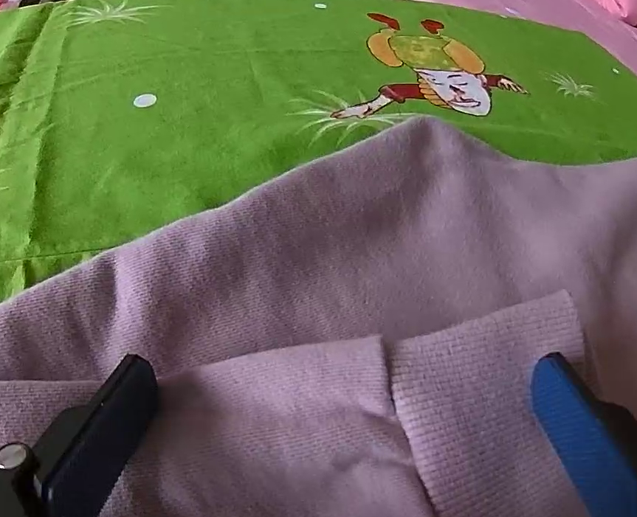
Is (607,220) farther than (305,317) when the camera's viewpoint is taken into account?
Yes

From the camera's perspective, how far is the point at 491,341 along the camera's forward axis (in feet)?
0.411

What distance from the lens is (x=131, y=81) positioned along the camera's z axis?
0.221 metres

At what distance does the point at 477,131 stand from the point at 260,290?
174mm

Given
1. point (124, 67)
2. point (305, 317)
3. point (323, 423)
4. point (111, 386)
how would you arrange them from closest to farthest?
point (111, 386) < point (323, 423) < point (305, 317) < point (124, 67)

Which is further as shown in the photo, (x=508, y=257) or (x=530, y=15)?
(x=530, y=15)

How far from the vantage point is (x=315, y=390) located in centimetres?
12.1

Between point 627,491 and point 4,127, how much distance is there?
0.270 meters

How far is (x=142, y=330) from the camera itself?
12.7 cm

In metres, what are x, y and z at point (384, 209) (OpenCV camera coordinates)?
(0.025, -0.019, 0.172)

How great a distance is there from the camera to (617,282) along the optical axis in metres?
0.171

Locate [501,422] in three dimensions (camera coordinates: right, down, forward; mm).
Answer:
(50, 46, 114)

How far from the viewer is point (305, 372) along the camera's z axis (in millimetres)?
123

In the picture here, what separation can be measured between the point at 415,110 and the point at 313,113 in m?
0.062

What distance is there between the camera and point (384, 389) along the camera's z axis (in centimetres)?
12.0

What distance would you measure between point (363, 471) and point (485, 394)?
0.130 ft

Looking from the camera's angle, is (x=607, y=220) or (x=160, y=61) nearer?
(x=607, y=220)

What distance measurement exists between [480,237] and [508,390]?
0.245 feet

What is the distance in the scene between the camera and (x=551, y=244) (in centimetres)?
17.9

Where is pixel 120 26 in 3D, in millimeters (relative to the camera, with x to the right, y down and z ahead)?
(-134, -151, 257)

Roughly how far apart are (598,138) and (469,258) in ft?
0.679

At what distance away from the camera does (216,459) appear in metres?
0.112

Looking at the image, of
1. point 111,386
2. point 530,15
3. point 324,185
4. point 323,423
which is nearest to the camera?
point 111,386
